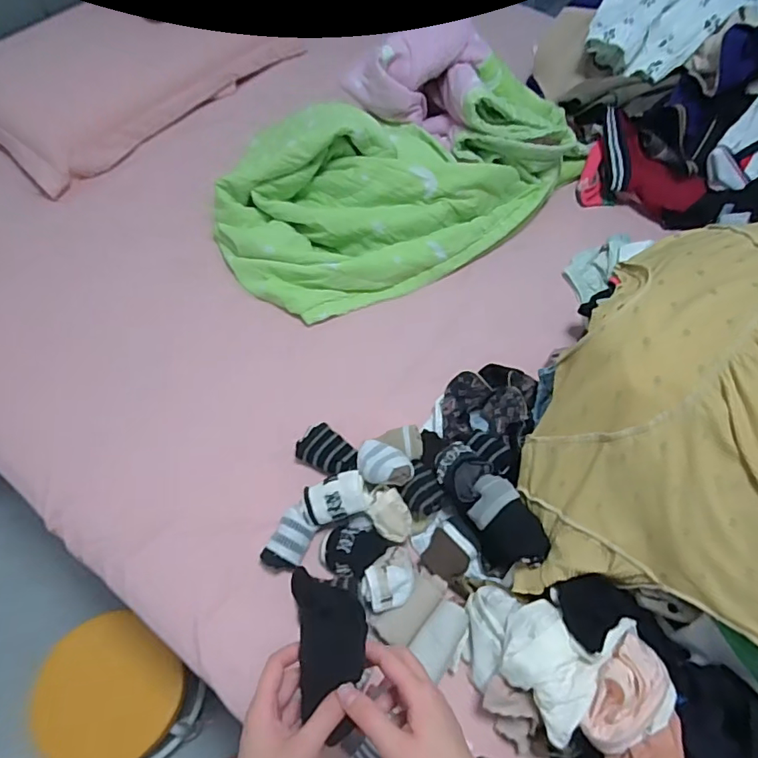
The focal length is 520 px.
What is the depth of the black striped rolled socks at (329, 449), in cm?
79.9
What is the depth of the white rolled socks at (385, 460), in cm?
72.0
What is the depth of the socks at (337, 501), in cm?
73.1
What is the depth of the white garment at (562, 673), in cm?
61.7
